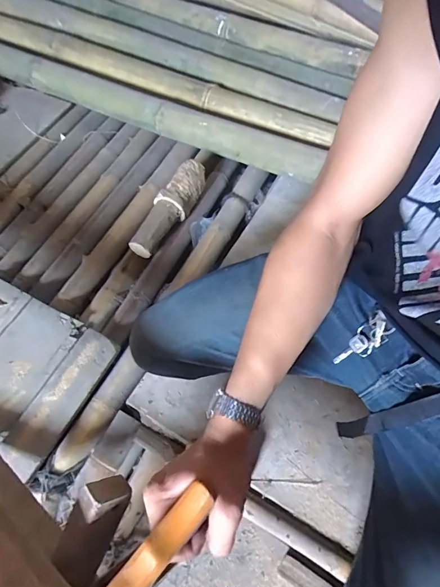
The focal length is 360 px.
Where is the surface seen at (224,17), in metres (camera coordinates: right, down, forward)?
(0.014, -0.808, 1.062)

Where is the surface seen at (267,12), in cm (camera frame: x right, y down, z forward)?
(14.1, -83.5, 107.9)

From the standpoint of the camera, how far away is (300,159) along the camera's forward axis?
86.6 cm

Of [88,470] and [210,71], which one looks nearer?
[88,470]

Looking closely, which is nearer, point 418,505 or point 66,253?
point 418,505

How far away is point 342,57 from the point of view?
3.130 feet

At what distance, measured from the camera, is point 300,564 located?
0.558 metres

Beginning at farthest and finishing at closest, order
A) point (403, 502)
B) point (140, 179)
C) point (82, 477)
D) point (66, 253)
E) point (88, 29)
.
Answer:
1. point (88, 29)
2. point (140, 179)
3. point (66, 253)
4. point (82, 477)
5. point (403, 502)

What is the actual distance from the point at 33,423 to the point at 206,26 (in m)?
1.156

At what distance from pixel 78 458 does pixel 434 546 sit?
53.3cm

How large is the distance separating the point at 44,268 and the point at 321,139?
2.423ft

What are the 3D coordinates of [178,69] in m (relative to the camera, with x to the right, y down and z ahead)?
(-0.119, -0.639, 1.035)

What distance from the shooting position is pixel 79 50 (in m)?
1.222

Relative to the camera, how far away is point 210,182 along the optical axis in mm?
919

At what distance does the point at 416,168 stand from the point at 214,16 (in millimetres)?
1071

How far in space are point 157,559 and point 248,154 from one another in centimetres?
79.7

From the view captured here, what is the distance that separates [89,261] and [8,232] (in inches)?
9.60

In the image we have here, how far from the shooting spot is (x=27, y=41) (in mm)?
1331

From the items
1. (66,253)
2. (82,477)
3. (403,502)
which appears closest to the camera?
(403,502)

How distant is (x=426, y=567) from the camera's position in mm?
384

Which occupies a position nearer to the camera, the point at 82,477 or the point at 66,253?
the point at 82,477

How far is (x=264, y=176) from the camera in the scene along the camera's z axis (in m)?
0.938

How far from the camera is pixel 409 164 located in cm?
29.2
